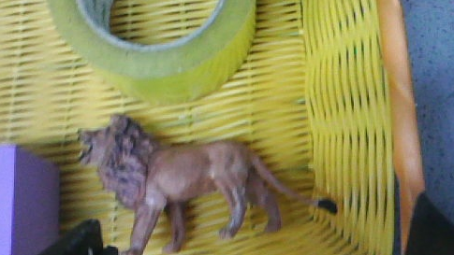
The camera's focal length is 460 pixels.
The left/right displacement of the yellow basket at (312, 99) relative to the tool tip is 3 centimeters to the right.
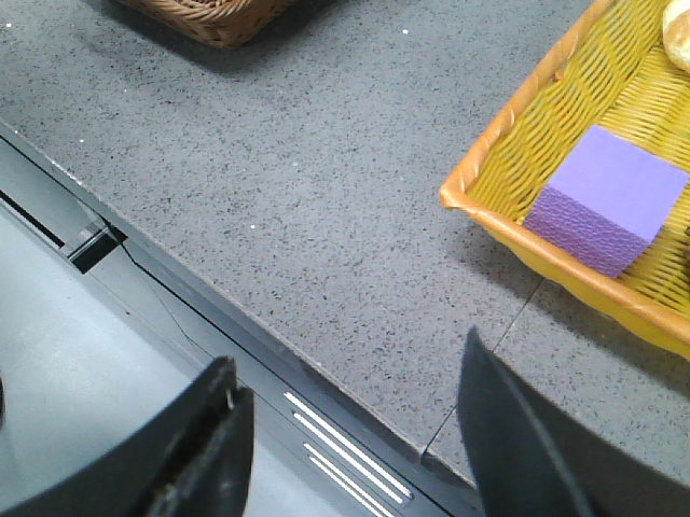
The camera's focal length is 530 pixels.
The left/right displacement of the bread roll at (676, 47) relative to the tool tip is 25 centimeters to the right.
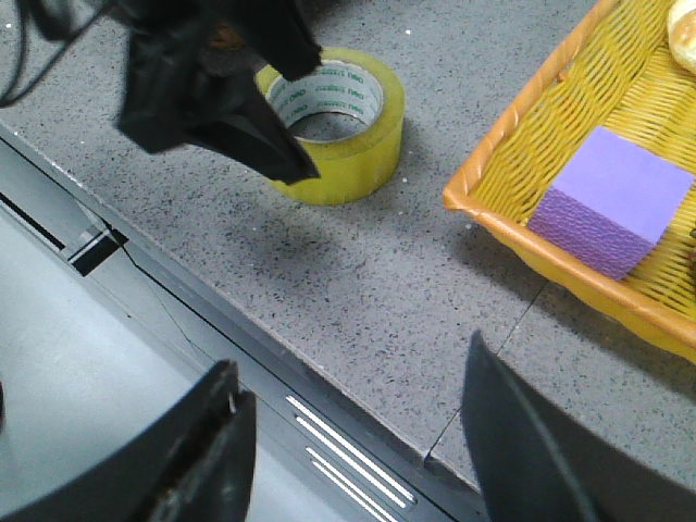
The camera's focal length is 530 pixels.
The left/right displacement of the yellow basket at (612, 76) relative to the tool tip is 19 centimeters to the right.
